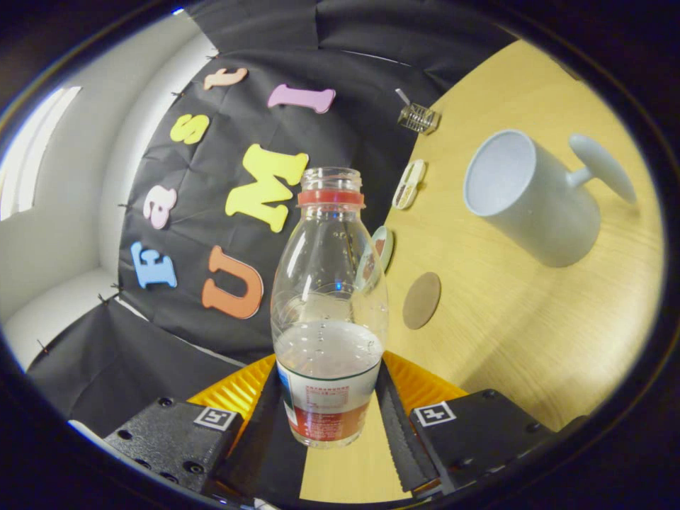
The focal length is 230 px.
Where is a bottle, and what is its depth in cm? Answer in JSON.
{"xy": [329, 296], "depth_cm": 9.7}
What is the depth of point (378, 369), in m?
0.113
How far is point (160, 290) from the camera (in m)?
1.001
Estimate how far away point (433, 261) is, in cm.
44.0
